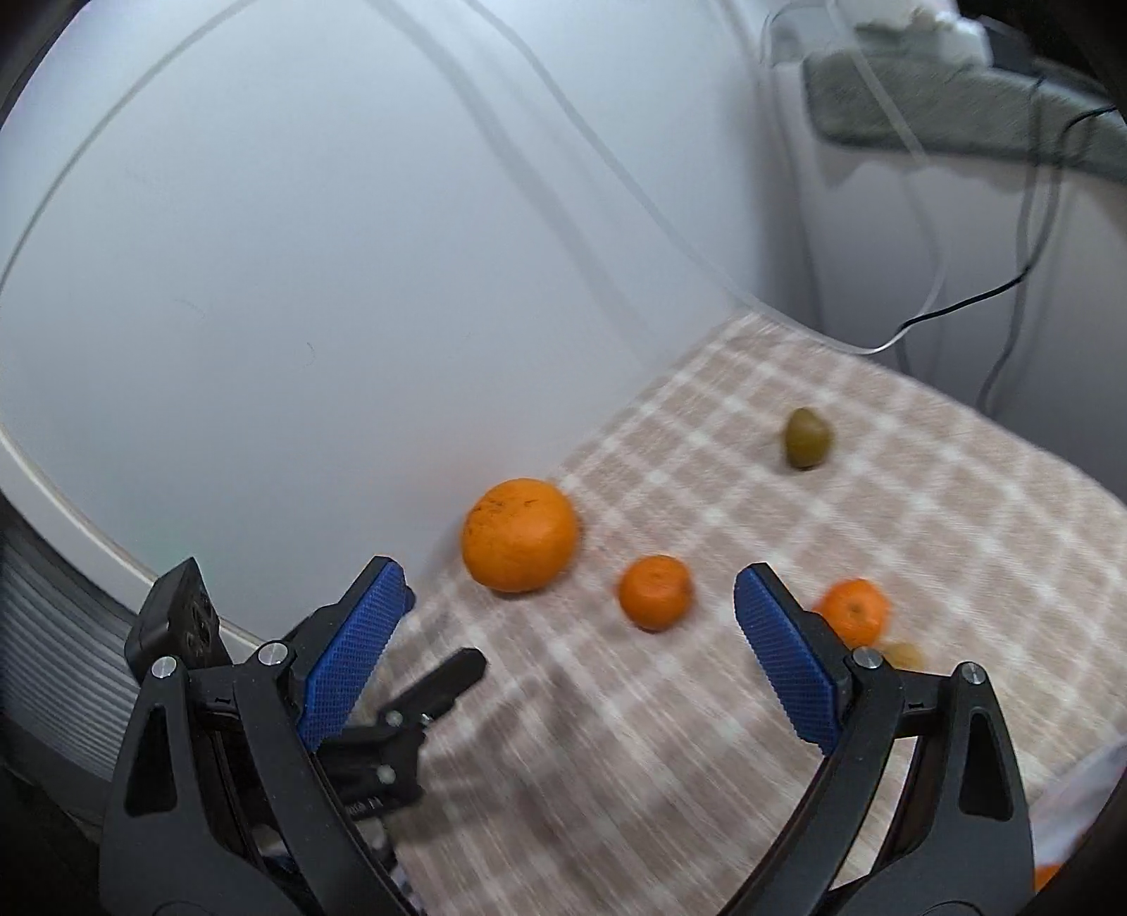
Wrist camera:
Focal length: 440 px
Which would need a bigger patch of clear table to be put down, the small oval orange fruit at column 522, row 529 or the small tan round fruit at column 808, row 437?
A) the small tan round fruit B) the small oval orange fruit
-> B)
Compared with the small tan round fruit at column 808, row 437, is the small oval orange fruit at column 522, row 529 the object that calls for a wider grip from the robot hand?
A) yes B) no
-> A)
If someone named the wrong side of the small tan round fruit at column 808, row 437 for the small oval orange fruit at column 522, row 529 from the camera's view, which side would the error say: right or left?
A) right B) left
-> A)
Viewing this image upside down (turned, not mirrored), which side of the small tan round fruit at column 808, row 437 is the small oval orange fruit at column 522, row 529 on, left or right?
A) right B) left
-> A)
